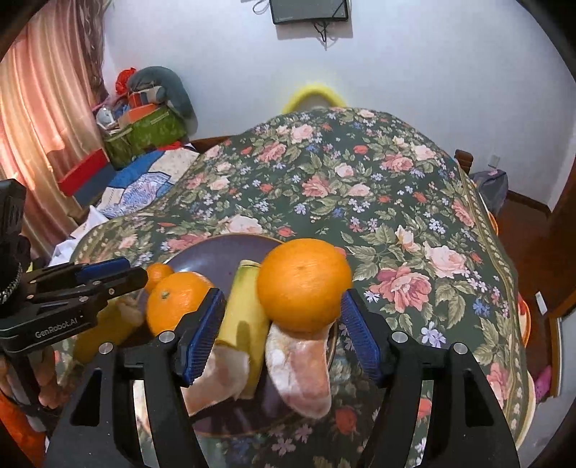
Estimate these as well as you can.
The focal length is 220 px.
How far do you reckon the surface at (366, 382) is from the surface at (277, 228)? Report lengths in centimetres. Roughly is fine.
22 cm
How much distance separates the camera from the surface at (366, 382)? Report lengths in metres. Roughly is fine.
0.13 m
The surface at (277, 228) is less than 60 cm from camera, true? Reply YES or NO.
YES
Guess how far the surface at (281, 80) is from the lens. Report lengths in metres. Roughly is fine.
1.07 m
